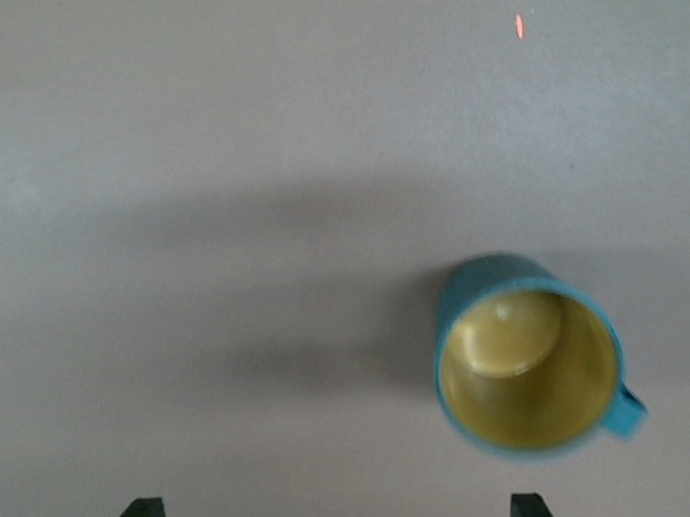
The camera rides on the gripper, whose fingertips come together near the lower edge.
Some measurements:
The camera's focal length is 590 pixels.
Is the cup positioned to the left or right of the gripper in this frame?
A: left
B: right
B
In the approach direction, what's the distance between the fingertips and the cup?
A: 0.320 meters
B: 0.184 meters
B
